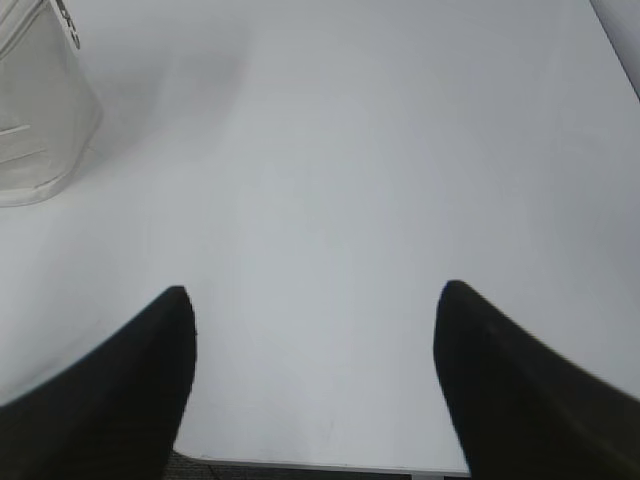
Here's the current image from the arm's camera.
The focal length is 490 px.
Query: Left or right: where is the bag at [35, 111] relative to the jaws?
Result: Horizontally, the bag at [35, 111] is offset from the gripper to the left.
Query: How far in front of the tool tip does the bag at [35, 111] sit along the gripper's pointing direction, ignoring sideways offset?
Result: The axial distance from the jaws to the bag at [35, 111] is 11.1 inches.
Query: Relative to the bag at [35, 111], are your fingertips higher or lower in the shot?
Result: The fingertips are lower in the shot.
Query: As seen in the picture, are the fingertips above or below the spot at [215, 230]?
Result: The fingertips appear below the spot at [215, 230] in the picture.
